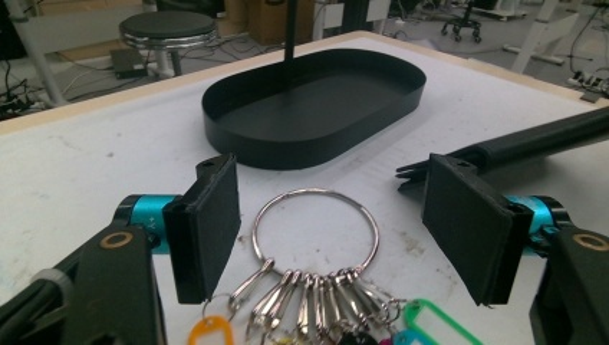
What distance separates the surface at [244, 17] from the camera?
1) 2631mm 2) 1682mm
1

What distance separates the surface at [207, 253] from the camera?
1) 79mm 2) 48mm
1

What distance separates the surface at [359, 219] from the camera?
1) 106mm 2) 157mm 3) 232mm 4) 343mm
3

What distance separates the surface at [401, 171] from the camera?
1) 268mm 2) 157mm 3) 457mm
1

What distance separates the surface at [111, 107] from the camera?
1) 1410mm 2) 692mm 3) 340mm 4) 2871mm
3

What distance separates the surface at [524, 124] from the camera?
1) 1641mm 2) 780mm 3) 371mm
3

